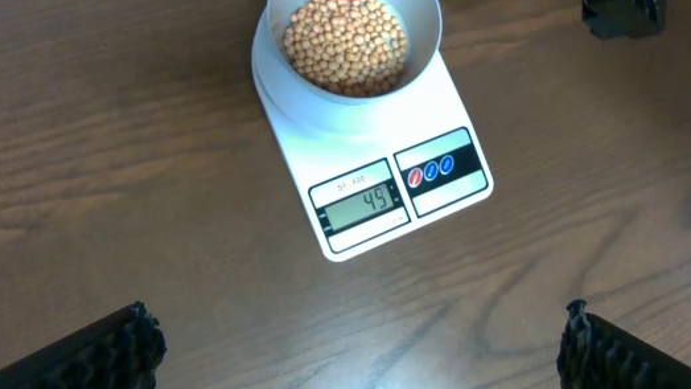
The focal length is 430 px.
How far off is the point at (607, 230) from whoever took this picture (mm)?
roughly 375 mm
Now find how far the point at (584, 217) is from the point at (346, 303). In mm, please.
roughly 225 mm
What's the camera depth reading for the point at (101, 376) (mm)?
roughly 81 mm
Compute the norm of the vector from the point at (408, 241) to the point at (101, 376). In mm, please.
roughly 291 mm
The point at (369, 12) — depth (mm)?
roughly 330 mm
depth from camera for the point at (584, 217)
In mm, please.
roughly 375 mm
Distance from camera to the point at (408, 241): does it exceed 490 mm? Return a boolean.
false
